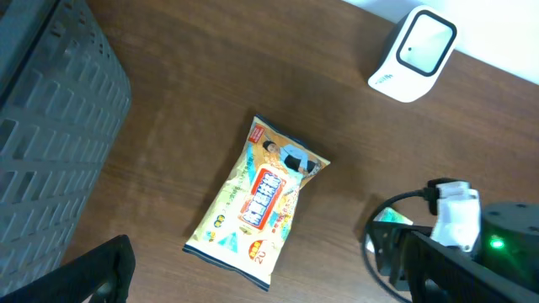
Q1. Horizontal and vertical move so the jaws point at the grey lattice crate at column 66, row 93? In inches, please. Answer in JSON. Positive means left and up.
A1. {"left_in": 6.8, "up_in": 0.6}

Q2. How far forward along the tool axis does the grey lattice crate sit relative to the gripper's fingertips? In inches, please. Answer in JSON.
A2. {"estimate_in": 6.1}

